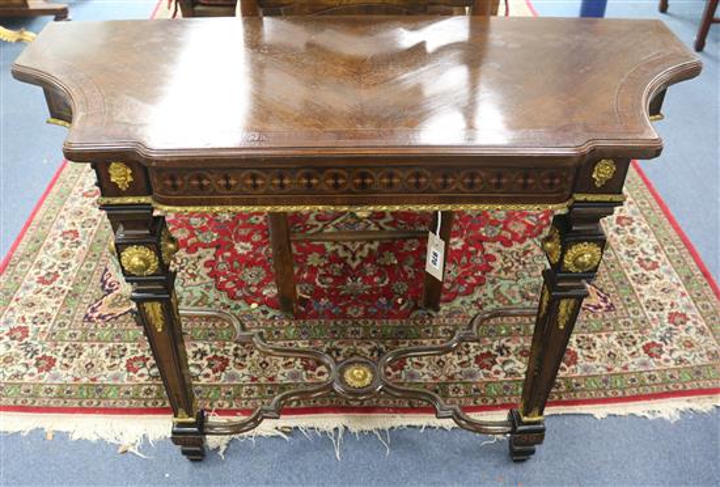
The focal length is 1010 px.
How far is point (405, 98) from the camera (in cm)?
174.1
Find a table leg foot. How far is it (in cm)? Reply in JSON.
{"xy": [524, 436], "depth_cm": 208.9}
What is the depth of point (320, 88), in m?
1.777
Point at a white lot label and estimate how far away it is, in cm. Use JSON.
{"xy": [435, 257], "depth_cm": 203.9}
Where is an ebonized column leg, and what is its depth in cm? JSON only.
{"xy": [557, 313], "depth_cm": 187.1}
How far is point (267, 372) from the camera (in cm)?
231.2
